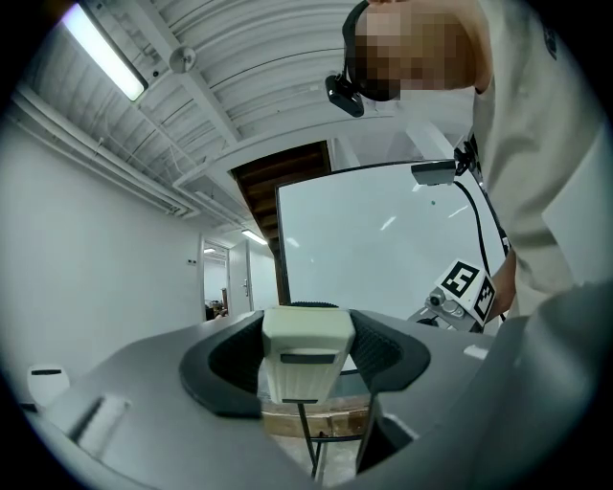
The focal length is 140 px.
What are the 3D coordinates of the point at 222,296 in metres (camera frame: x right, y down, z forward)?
(-2.544, 1.615, 3.943)

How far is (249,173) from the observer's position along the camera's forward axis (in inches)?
68.28

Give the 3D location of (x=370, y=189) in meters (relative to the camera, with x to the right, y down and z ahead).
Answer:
(0.301, -0.251, 0.615)

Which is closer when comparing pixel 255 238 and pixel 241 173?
pixel 241 173

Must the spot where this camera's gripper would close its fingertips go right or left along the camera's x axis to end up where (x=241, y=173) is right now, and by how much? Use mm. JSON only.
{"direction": "left", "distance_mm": 874}

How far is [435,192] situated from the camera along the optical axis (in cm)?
54.9

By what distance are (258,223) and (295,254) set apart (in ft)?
6.134

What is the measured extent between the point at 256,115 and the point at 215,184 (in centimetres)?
118.8

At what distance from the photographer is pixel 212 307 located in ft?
12.040

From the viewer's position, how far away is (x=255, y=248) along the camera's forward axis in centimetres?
362.0

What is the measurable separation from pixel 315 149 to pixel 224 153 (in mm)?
1078

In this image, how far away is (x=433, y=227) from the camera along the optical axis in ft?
1.703

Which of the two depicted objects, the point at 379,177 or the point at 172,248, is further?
the point at 172,248

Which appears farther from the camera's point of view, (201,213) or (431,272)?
(201,213)

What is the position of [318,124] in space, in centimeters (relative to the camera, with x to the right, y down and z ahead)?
(13.0, -119.2, 119.9)

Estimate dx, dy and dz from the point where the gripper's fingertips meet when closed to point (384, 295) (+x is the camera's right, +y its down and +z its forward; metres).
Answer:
(0.299, 0.147, 0.393)

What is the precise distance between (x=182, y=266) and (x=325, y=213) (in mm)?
2578

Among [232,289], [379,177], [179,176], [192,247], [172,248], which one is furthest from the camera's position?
[232,289]

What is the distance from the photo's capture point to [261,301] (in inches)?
133.11

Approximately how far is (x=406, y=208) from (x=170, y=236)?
114.55 inches

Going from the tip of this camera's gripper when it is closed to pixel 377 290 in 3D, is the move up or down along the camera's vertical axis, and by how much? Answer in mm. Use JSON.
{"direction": "down", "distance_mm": 129}

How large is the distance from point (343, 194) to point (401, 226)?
0.295 m

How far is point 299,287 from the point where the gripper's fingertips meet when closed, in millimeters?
479

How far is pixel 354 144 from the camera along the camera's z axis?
1530 mm

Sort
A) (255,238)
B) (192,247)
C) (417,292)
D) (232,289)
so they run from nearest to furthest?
1. (417,292)
2. (192,247)
3. (232,289)
4. (255,238)

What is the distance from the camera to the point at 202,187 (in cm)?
183.8

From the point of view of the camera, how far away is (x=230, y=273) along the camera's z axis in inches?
125.96
